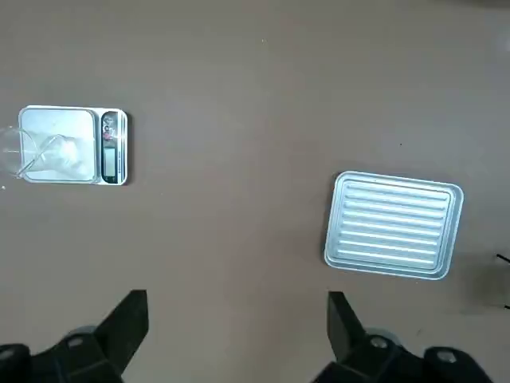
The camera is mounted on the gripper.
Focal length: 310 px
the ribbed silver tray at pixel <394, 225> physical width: 26 cm
